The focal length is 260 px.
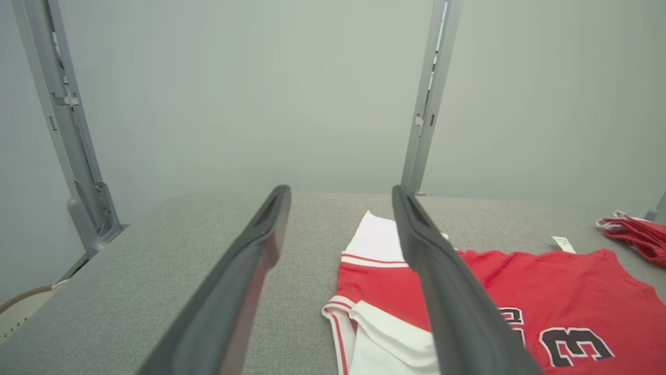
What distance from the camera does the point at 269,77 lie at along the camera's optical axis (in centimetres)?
70.4

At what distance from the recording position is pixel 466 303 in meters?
0.06

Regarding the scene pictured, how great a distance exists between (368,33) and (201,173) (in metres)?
0.65

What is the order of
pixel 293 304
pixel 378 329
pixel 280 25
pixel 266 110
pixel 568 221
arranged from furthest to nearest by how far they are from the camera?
pixel 266 110 → pixel 280 25 → pixel 568 221 → pixel 293 304 → pixel 378 329

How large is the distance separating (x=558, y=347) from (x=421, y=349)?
14.5 cm

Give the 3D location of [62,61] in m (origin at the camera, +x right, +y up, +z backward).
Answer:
(-0.705, 0.308, -0.618)

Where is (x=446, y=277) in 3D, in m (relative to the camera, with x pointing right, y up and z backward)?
(0.030, -0.026, -0.067)

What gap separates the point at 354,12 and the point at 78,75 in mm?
762

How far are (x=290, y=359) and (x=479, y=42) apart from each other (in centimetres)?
85.4

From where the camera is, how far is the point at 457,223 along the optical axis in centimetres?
44.3

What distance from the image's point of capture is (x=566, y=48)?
0.71m

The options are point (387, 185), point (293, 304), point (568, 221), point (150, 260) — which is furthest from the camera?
point (387, 185)

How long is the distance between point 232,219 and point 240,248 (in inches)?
14.61

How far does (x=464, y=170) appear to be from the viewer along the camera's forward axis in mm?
859

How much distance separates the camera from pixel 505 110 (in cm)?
78.1

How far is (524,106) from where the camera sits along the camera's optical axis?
2.553 feet

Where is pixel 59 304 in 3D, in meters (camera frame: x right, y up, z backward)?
(-0.306, -0.140, -0.264)

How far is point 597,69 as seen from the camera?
73.9cm

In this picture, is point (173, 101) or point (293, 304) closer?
point (293, 304)

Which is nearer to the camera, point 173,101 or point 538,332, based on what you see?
point 538,332

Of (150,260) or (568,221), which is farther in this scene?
(568,221)

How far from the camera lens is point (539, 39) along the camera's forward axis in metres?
0.70

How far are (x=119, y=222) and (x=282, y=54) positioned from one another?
0.79 m
